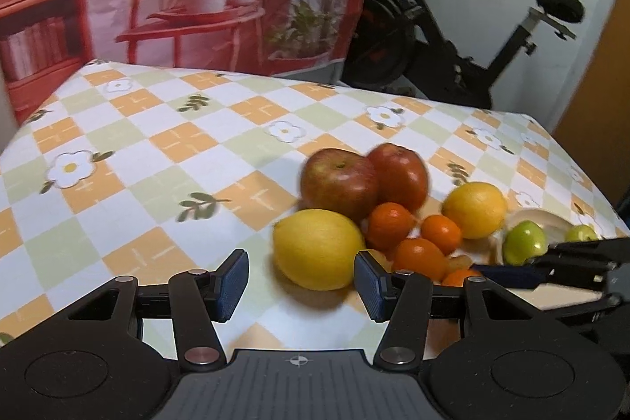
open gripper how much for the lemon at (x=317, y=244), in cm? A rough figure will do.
6 centimetres
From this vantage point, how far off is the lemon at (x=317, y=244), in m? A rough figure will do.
0.21 metres
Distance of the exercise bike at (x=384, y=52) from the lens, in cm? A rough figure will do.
134 centimetres
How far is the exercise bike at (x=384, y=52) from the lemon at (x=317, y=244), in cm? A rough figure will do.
133 centimetres
